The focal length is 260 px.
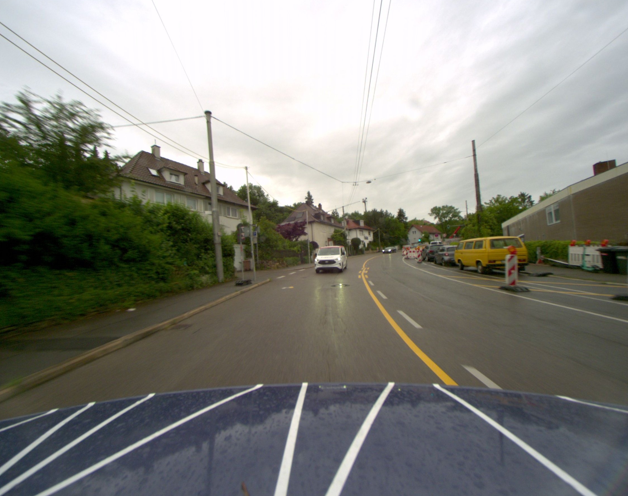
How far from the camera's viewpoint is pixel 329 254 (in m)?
21.1

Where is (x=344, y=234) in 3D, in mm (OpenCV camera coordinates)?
(5620, -2583, 49102)

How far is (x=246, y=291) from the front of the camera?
10703mm

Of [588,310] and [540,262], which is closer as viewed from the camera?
[588,310]

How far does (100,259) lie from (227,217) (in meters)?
22.7

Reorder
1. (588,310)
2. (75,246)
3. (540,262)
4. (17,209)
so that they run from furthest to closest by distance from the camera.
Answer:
(540,262) → (588,310) → (75,246) → (17,209)

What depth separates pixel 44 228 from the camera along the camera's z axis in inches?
217

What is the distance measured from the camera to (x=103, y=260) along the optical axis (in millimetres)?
7156

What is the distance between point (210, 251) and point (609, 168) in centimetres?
3793

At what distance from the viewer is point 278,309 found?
24.8ft

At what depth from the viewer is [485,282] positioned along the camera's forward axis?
12.3 metres

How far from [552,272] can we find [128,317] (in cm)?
1866

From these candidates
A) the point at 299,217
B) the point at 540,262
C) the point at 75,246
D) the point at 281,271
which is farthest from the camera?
the point at 299,217

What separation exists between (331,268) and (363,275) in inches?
99.9

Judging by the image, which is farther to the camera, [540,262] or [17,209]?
[540,262]

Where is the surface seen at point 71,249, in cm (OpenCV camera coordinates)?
(-598, 5, 609)

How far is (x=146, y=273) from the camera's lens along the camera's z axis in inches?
343

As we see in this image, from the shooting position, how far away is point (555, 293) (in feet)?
30.1

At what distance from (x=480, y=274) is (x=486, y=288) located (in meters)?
3.49

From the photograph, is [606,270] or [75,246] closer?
[75,246]

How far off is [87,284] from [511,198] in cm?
8670

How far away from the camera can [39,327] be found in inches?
205

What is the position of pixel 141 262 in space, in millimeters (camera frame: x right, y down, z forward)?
(-5996, 506, 8640)
